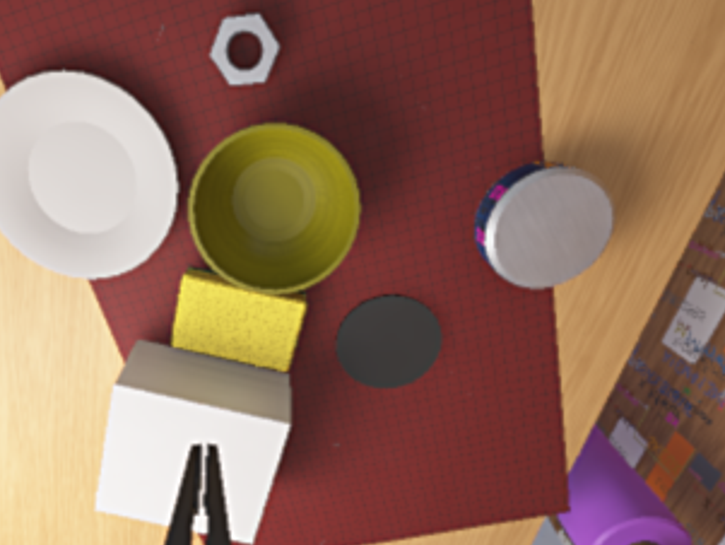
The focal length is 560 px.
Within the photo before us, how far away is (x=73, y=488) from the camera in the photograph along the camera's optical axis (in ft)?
1.59

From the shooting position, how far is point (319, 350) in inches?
18.55

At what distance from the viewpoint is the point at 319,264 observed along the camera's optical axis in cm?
41.1

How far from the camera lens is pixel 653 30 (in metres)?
0.43

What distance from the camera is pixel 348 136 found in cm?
41.8

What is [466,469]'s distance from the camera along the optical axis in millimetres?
532

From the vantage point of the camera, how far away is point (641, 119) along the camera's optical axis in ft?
1.47

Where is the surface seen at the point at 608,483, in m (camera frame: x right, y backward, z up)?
(0.229, -0.596, -0.210)

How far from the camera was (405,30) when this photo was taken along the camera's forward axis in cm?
40.2
